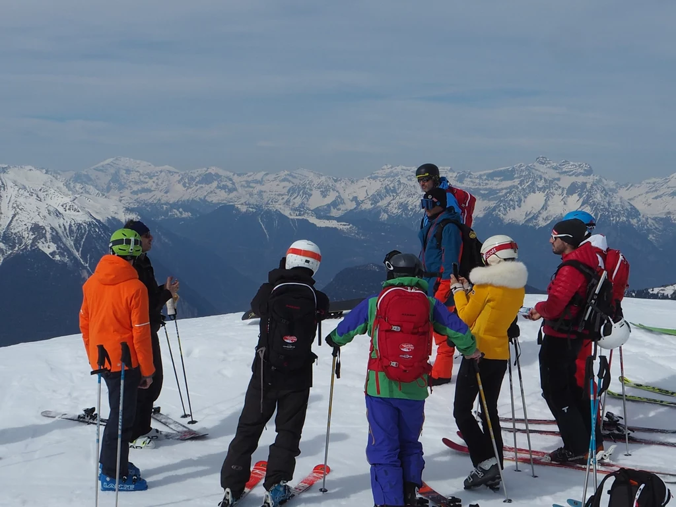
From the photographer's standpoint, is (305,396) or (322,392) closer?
(305,396)

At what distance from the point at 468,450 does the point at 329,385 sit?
3838 mm

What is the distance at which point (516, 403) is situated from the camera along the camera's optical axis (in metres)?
9.91

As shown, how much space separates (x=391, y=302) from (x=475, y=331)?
1.42m

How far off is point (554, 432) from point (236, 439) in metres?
4.50

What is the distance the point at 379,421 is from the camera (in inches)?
217

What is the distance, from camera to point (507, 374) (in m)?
10.6

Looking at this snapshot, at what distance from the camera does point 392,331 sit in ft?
17.8

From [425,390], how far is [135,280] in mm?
3037

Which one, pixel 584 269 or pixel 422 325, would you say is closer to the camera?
pixel 422 325

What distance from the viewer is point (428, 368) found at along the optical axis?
18.2 feet

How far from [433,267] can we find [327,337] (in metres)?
3.59

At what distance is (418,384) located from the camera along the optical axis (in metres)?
5.52

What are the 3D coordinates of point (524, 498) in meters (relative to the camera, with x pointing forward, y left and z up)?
(6.08, -1.88, -2.46)

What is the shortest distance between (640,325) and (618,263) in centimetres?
721

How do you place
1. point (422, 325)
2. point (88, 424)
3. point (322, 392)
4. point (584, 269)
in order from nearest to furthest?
point (422, 325) < point (584, 269) < point (88, 424) < point (322, 392)

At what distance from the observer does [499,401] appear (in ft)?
32.3

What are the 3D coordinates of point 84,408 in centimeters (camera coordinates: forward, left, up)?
(955, 400, -244)

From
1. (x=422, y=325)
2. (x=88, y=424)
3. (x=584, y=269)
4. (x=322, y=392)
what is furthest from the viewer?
(x=322, y=392)

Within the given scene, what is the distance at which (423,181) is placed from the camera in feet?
31.5

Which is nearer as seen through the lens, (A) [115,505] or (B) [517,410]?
(A) [115,505]

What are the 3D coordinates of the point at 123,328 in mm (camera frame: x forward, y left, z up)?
(6000, 2126, -744)

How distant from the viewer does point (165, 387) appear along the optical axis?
10.7 m
